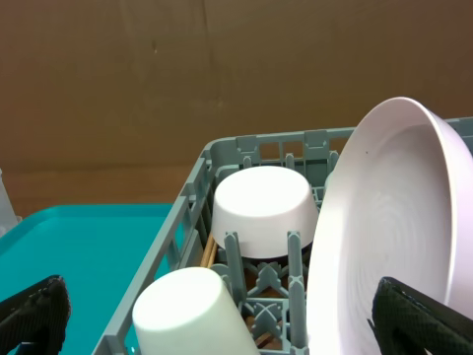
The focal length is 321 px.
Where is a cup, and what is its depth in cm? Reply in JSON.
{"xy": [193, 311], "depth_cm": 16.7}
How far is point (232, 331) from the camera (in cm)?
17.5
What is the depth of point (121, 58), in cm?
59.5
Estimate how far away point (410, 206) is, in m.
0.194
